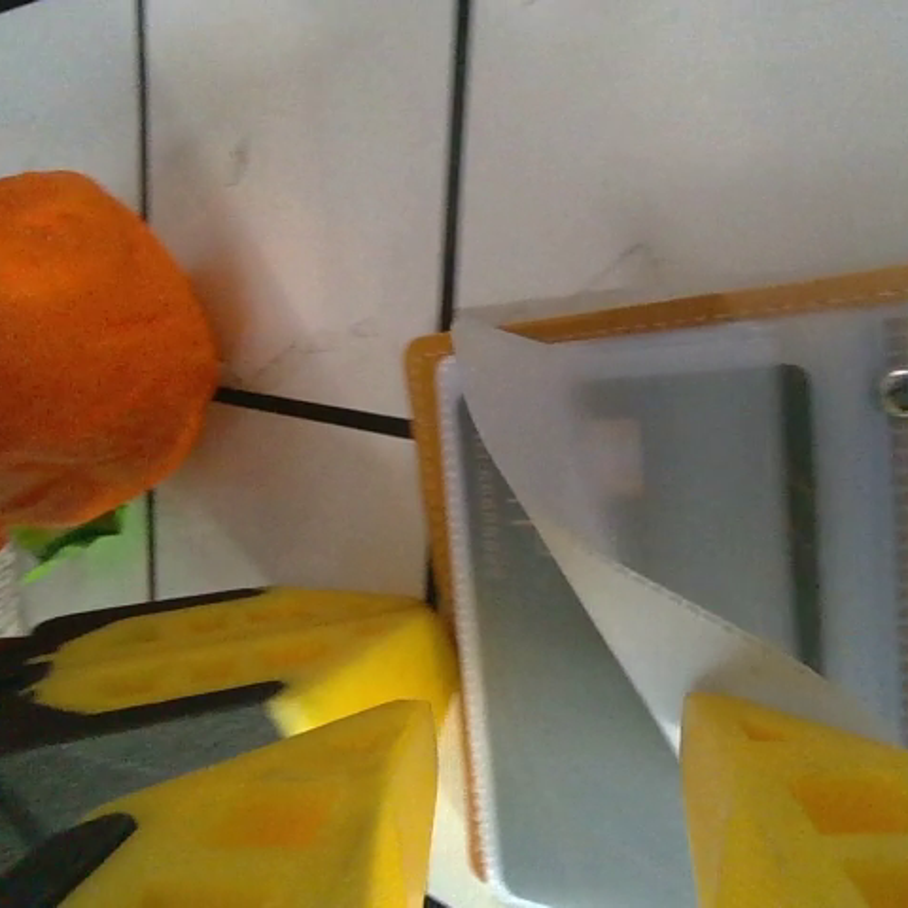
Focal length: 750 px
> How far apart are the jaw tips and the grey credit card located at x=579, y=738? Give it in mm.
25 millimeters
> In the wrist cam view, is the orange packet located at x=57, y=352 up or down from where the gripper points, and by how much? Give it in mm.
up by 32 millimeters
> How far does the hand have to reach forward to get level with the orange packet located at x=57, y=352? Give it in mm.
56 millimeters
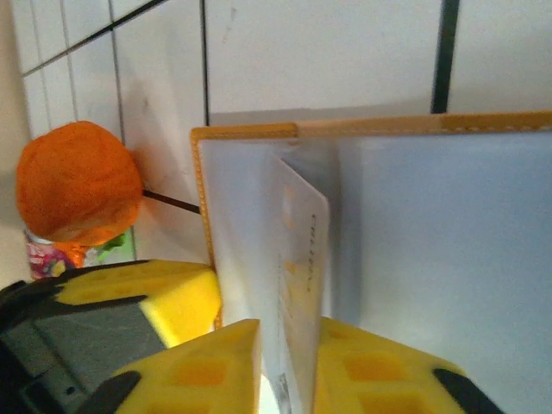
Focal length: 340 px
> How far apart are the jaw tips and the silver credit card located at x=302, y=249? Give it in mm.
27 millimeters
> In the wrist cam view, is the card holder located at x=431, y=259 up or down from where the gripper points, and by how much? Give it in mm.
up by 27 millimeters
